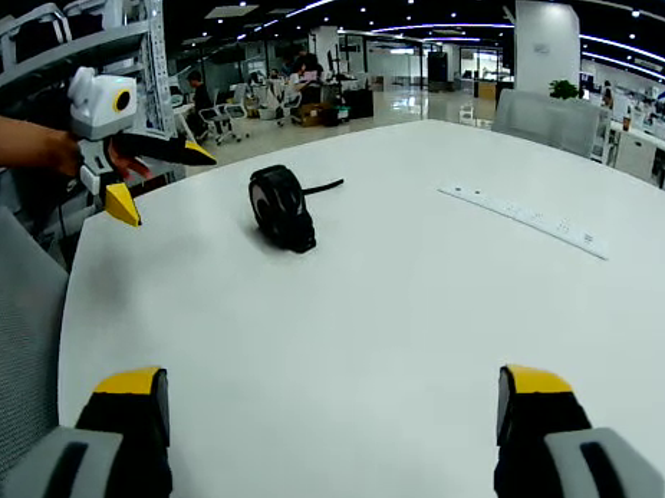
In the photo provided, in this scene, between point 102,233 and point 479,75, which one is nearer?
point 102,233

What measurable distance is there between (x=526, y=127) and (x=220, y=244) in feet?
3.617

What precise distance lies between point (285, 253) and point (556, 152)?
2.666ft

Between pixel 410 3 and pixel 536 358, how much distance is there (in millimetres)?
6798

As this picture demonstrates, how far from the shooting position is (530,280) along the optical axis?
0.271m

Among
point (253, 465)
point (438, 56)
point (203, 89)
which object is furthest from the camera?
point (438, 56)

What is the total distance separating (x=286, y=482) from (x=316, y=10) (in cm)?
694.1

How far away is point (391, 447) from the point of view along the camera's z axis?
6.26 inches

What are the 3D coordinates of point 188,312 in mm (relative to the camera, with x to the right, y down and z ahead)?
(-140, 64, 271)

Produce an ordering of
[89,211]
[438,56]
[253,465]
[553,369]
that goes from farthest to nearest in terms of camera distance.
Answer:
[438,56] > [89,211] > [553,369] > [253,465]

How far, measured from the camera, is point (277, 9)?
4.581 metres

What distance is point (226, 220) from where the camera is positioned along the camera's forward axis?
1.417ft

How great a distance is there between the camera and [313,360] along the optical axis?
22.3 centimetres

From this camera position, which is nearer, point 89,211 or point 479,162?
point 479,162

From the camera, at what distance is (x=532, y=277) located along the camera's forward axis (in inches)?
10.80

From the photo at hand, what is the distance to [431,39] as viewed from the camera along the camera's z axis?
500.1cm

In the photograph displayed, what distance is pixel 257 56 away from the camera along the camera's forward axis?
17.383 feet

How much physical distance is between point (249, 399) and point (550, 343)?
0.806 feet

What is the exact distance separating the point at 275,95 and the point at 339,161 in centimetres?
491.2

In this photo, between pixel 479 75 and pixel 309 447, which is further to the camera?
pixel 479 75

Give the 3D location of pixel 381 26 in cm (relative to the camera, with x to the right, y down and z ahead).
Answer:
(103.7, -470.2, 513.3)

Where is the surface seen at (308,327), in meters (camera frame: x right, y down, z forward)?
(-0.021, 0.067, 0.252)

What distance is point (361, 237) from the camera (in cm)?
36.6
